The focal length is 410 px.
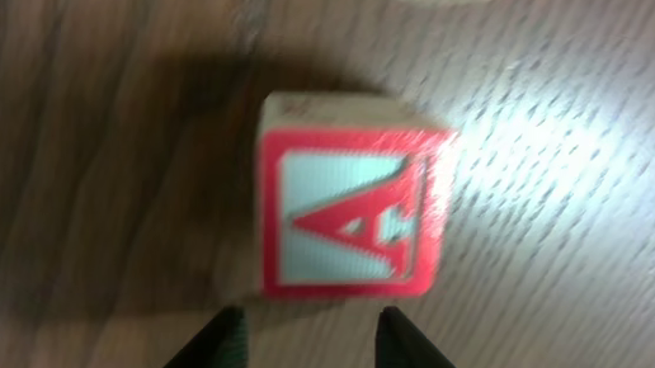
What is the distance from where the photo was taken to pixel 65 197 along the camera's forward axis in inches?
3.51

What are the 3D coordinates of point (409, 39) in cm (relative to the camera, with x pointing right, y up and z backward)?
(1.7, 3.0, -8.6)

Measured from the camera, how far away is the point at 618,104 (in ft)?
0.322

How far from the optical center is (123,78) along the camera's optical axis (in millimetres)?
82

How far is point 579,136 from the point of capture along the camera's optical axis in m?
0.100

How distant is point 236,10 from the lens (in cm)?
8.0

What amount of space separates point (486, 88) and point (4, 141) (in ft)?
0.343

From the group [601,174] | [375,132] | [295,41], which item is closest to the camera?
[375,132]

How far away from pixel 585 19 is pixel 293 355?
0.351 feet

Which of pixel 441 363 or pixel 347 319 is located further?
pixel 347 319

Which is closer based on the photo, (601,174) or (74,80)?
(74,80)

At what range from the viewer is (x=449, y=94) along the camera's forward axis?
0.301 ft

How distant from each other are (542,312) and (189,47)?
115 mm

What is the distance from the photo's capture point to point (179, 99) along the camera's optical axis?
85 mm

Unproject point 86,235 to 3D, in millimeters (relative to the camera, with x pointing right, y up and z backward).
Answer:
(-56, -12, -93)

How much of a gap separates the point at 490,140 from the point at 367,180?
0.046 meters

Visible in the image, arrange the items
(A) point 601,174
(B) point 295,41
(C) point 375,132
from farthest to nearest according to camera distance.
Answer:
(A) point 601,174, (B) point 295,41, (C) point 375,132

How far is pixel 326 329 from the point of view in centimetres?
11.1

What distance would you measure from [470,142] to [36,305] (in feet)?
0.368

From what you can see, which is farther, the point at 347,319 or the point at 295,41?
the point at 347,319

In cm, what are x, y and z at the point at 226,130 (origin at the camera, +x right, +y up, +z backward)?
(-2.2, 1.2, -8.8)

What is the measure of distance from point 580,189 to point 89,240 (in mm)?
120

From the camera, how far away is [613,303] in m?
0.120
